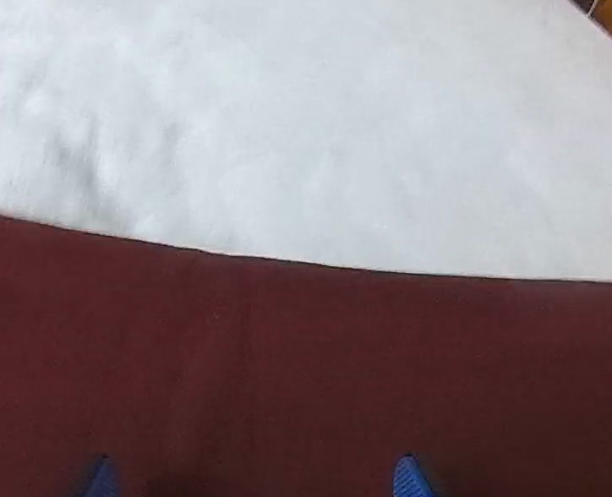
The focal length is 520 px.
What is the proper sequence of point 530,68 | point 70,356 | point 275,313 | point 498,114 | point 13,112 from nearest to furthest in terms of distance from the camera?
point 70,356, point 275,313, point 13,112, point 498,114, point 530,68

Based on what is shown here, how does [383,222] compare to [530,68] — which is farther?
[530,68]

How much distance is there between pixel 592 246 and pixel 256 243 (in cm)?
24.1

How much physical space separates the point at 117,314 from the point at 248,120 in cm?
16.5

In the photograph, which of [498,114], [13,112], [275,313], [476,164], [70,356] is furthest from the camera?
[498,114]

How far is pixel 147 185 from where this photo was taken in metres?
0.25

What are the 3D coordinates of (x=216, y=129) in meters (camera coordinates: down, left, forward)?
(-0.070, 0.050, 0.294)

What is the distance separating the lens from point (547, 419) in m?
0.20

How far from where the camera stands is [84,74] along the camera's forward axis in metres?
0.30

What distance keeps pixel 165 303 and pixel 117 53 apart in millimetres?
226

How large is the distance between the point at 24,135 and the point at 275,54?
20.4 cm

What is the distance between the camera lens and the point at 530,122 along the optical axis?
0.43 metres

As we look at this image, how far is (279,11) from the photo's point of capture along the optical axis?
0.45 metres

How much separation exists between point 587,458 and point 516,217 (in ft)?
0.55

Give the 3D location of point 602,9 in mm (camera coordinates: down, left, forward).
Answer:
(-1012, -1216, 1709)

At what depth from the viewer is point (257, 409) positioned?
17.5cm

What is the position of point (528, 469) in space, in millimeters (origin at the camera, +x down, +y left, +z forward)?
(85, -93, 183)

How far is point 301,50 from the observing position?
0.40 m

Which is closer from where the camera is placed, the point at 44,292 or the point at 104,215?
the point at 44,292

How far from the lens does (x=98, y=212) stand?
0.23m

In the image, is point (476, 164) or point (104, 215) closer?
point (104, 215)

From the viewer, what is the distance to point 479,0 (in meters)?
0.67

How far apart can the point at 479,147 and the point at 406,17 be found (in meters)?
0.24
